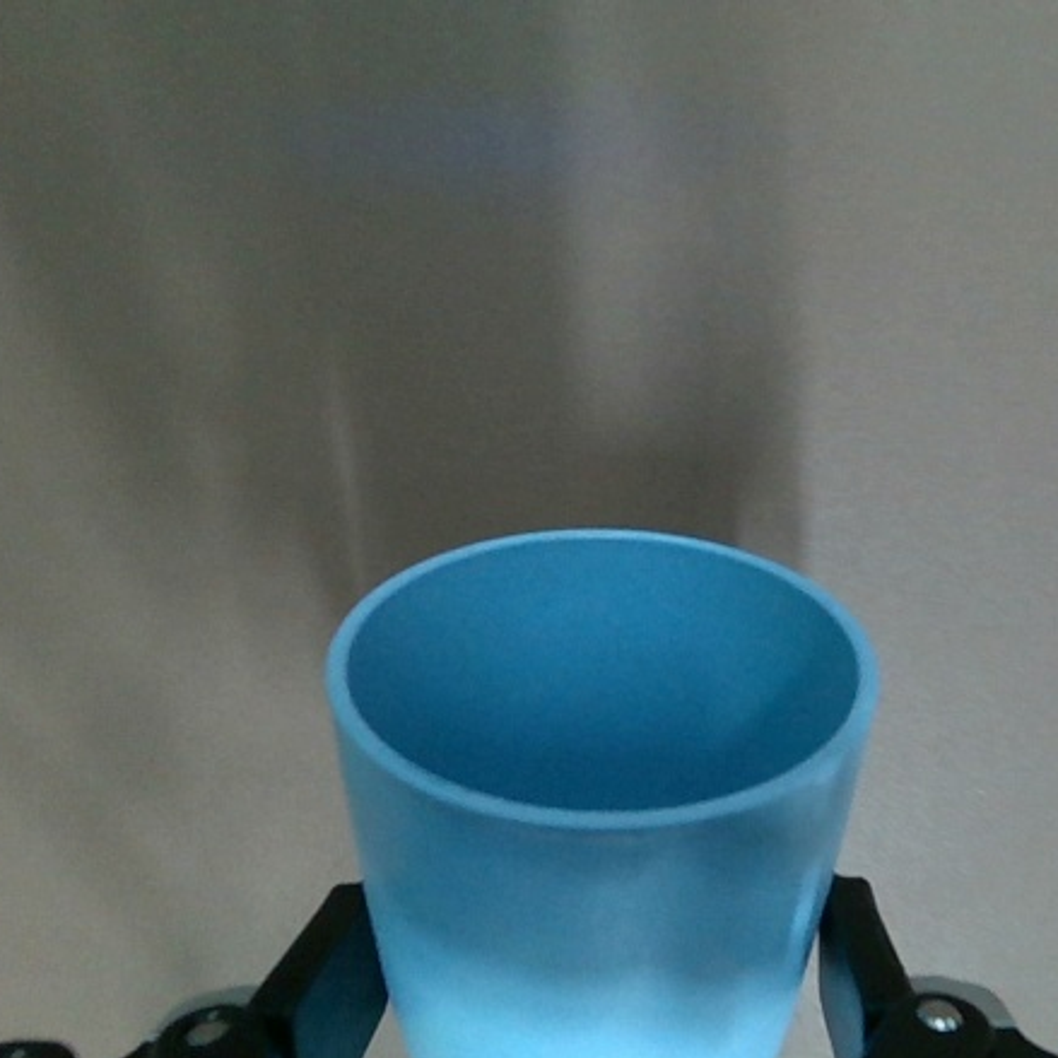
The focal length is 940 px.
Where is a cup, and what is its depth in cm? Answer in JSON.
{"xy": [601, 729], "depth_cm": 17.8}
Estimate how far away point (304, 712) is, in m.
0.200
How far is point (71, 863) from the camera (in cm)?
20.5
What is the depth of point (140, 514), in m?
0.190
